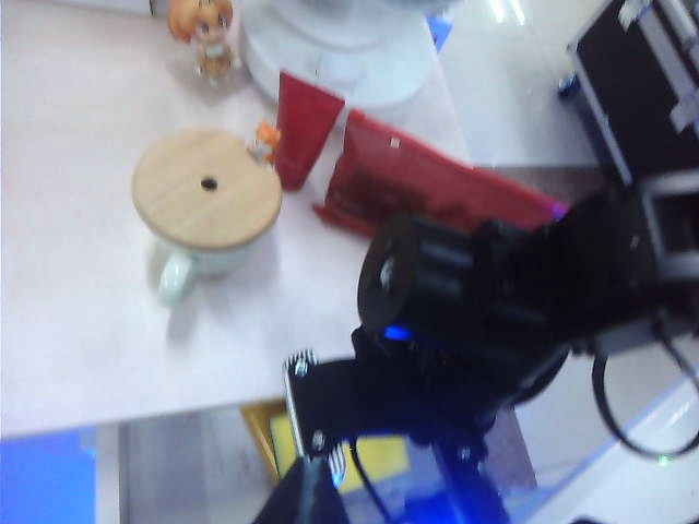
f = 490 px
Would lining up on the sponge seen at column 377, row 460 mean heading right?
Yep
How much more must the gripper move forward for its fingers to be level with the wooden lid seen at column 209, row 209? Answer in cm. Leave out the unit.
26.3
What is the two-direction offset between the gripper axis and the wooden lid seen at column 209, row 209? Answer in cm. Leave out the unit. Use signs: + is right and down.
-10.0, 5.8
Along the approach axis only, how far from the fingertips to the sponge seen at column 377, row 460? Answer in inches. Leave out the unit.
8.5
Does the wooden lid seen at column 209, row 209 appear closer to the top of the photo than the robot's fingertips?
Yep
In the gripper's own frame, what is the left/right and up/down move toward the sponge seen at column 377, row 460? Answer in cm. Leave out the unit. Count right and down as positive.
2.2, 26.2
